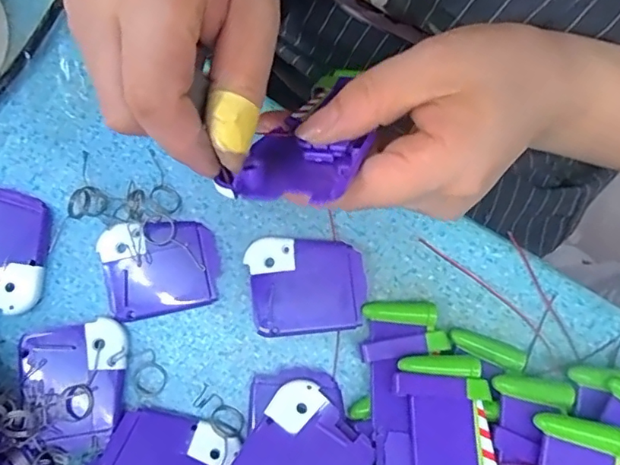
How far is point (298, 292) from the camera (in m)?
0.28
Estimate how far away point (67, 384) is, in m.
0.26
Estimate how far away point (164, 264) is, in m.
0.28
